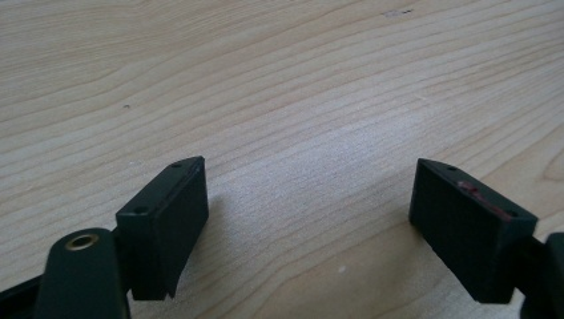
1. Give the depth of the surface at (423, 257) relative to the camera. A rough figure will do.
0.10 metres
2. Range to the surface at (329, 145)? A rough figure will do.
0.12 metres
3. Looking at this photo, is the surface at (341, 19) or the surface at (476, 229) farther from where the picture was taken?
The surface at (341, 19)
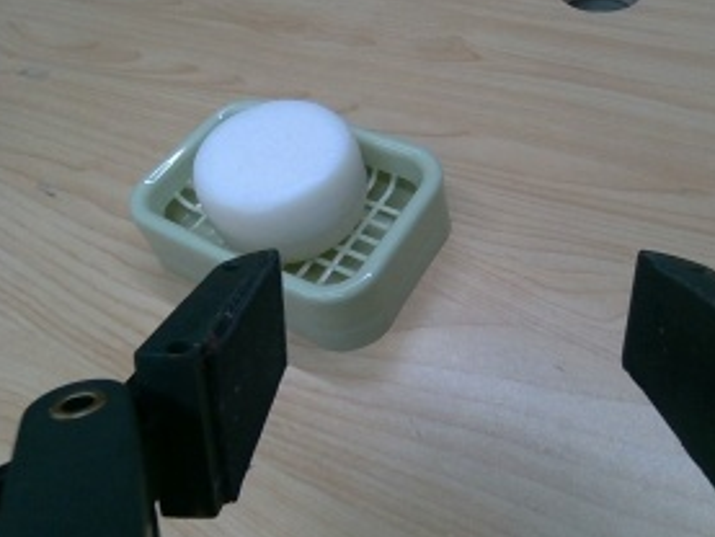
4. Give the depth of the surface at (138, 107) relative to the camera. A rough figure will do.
0.34 metres
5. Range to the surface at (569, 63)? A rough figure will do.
0.30 metres
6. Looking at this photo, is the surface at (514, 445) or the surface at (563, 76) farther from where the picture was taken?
The surface at (563, 76)
